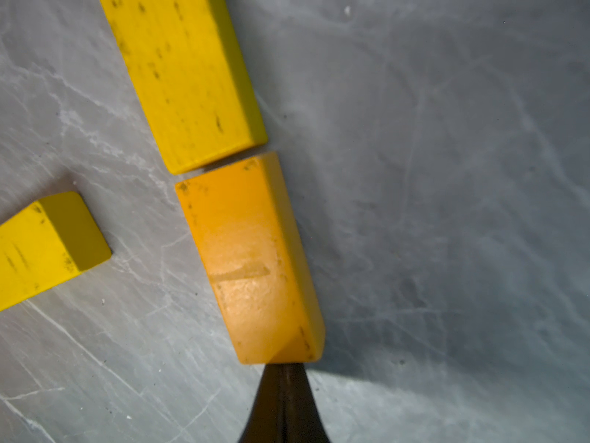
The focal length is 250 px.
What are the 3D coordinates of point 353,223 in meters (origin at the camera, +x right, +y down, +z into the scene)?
(0.018, 0.000, 0.078)

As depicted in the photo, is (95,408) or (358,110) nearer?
(358,110)

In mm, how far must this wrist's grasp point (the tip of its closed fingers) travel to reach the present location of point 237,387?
33

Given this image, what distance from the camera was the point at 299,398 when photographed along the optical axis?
69 mm

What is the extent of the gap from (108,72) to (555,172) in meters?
0.134

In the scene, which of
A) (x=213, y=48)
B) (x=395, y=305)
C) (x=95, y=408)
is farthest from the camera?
(x=95, y=408)

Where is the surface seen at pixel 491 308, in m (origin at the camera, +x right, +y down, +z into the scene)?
(0.058, 0.024, 0.076)

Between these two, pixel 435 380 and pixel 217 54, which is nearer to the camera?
pixel 217 54

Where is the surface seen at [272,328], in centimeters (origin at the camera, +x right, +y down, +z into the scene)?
(-0.7, 3.1, 7.7)

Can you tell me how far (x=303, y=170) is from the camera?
77 mm

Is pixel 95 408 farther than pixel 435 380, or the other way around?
pixel 95 408

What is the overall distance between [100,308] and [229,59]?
0.122 m

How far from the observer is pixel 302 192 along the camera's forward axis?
0.258ft

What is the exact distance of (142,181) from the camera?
0.297 ft

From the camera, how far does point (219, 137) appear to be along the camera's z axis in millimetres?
66

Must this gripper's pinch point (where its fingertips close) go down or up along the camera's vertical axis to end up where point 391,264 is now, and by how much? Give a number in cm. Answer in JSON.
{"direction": "up", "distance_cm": 3.6}

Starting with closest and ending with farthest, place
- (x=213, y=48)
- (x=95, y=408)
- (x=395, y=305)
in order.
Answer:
(x=213, y=48) < (x=395, y=305) < (x=95, y=408)

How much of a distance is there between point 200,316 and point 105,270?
0.049 metres

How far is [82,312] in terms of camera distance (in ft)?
0.394

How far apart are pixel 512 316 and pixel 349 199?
0.057m

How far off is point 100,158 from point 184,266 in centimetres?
5.0

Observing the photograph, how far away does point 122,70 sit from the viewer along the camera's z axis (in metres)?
0.080

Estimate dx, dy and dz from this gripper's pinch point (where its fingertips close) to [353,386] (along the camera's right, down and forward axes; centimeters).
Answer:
(2.5, 0.9, -0.1)

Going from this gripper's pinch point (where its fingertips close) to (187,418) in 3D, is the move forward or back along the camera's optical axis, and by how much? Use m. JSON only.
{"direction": "forward", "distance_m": 0.028}

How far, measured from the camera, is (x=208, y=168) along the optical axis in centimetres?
8.1

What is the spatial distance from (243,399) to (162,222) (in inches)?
3.18

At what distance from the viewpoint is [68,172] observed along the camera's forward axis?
0.319 feet
